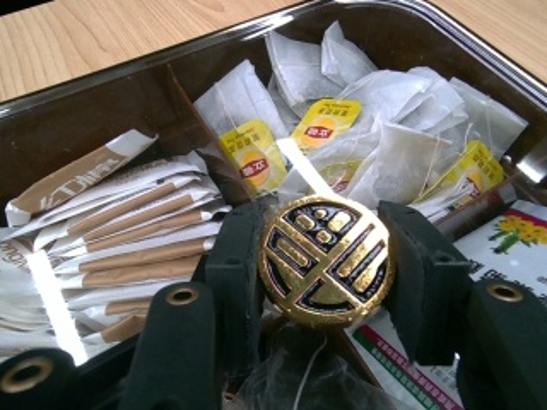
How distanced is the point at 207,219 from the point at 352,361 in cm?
7.4

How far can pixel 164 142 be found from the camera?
196mm

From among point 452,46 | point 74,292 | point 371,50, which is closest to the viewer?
point 74,292

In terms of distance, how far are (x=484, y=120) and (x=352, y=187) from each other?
0.072 meters

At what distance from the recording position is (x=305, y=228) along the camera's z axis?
3.50 inches

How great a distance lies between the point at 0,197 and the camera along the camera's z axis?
17.0 centimetres

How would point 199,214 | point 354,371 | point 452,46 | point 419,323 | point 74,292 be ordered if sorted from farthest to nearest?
point 452,46
point 199,214
point 74,292
point 354,371
point 419,323

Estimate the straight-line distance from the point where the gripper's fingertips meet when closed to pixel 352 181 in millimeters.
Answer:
40

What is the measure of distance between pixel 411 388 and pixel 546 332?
2.67 inches

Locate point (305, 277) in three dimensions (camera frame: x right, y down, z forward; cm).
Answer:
(0.7, 1.6, 8.2)

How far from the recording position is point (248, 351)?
73mm

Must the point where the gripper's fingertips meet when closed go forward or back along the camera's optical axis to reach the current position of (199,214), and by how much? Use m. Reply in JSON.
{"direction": "forward", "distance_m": 0.034}

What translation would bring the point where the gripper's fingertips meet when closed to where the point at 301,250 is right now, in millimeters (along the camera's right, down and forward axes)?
(-7, 4, -26)

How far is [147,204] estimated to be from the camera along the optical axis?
0.498ft

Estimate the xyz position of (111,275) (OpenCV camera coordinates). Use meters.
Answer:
(-0.054, 0.024, 0.127)

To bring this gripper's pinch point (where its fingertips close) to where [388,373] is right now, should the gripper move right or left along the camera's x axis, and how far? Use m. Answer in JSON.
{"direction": "right", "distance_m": 0.025}

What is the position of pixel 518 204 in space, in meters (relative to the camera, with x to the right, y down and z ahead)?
(0.109, 0.000, 0.160)

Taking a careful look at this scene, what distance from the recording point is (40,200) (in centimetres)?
15.1

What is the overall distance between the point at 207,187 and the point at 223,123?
0.037 meters

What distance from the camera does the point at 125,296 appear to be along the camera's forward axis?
120 mm

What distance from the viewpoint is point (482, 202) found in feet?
0.458

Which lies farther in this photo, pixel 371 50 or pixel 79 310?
pixel 371 50

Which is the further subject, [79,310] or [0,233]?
[0,233]

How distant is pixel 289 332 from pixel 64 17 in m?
0.312

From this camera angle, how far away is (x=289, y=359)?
0.105 meters

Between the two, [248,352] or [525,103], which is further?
[525,103]
